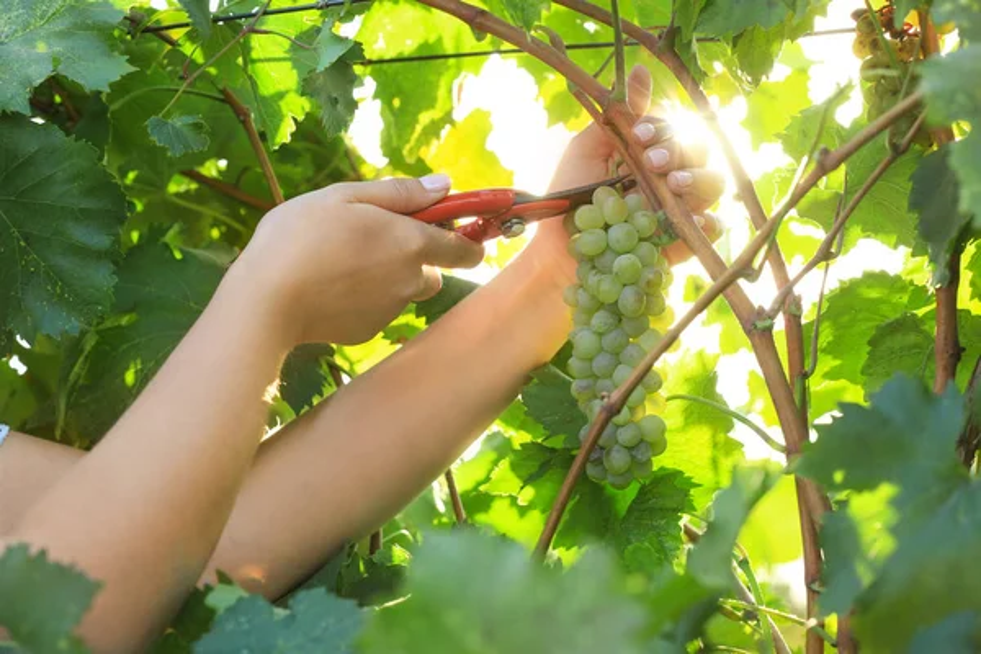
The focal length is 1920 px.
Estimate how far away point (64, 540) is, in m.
1.099
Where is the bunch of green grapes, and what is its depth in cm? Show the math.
Location: (618, 331)
Edges: (612, 190), (622, 488)
Size in pixels = √((622 − 612)² + (488 − 190)²) = 298 px
Actual size ≈ 18.1 cm
Depth = focal length × actual size / size in pixels = 1920 × 18.1 / 298 = 116.6 cm
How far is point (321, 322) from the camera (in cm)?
126.7
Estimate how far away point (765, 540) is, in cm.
148.6
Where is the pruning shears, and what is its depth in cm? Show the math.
Location: (509, 208)
Edges: (412, 216), (635, 185)
Size in pixels = √((635 − 412)² + (216 − 185)²) = 225 px
Actual size ≈ 14.3 cm
Depth = focal length × actual size / size in pixels = 1920 × 14.3 / 225 = 122.0 cm
